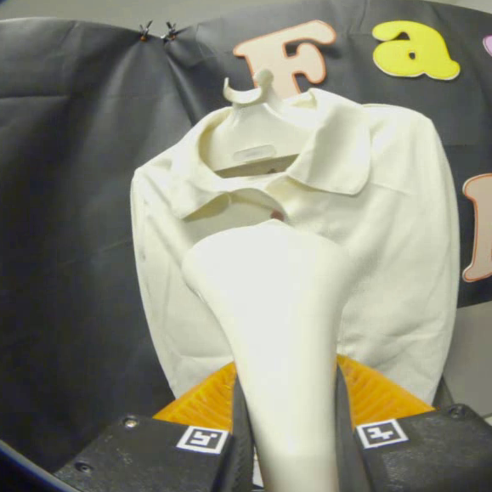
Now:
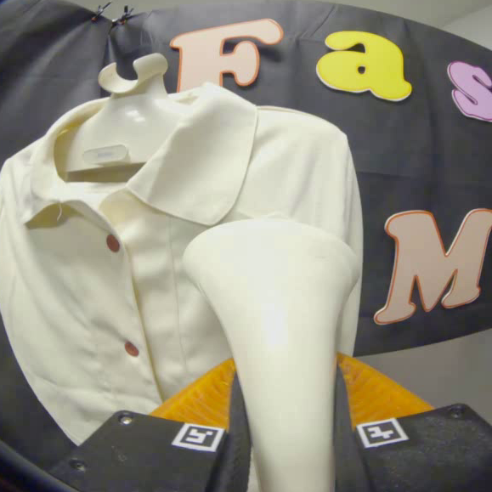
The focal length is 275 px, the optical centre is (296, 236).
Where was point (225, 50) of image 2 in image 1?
[289, 53]
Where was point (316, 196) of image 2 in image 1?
[421, 168]
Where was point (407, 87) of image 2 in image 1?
[455, 66]
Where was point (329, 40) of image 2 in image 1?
[375, 32]
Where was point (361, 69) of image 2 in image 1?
[411, 55]
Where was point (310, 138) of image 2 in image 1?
[408, 125]
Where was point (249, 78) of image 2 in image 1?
[319, 76]
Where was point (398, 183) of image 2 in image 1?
[467, 151]
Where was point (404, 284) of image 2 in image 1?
[485, 242]
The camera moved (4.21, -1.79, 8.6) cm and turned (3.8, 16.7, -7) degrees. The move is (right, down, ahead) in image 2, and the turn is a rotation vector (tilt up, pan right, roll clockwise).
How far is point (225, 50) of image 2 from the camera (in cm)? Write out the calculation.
Same point in image 1: (289, 53)
Lens distortion: too large to triangulate
Estimated depth ≈ 46.3 cm
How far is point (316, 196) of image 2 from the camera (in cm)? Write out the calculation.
Same point in image 1: (421, 168)
Lens distortion: too large to triangulate
Estimated depth ≈ 19.3 cm
